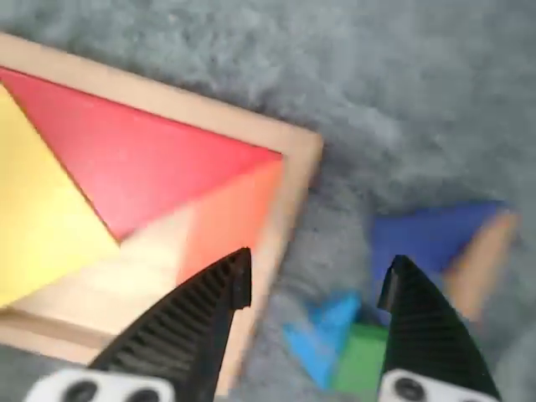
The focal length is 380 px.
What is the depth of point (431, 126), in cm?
13.5
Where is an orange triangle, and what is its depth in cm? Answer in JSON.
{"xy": [229, 215], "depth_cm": 13.9}
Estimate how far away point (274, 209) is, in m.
0.138
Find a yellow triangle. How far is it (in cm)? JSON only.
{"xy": [53, 234], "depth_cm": 14.2}
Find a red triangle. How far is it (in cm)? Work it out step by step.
Location: (138, 163)
Endpoints: (106, 223), (141, 110)
Size in the image = √((141 − 106)² + (223 − 110)²) = 118 px
True size ≈ 4.5 cm
Distance = focal length × true size ÷ size in the image = 380 × 4.5 ÷ 118 = 14.5 cm
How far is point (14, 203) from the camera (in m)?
0.139
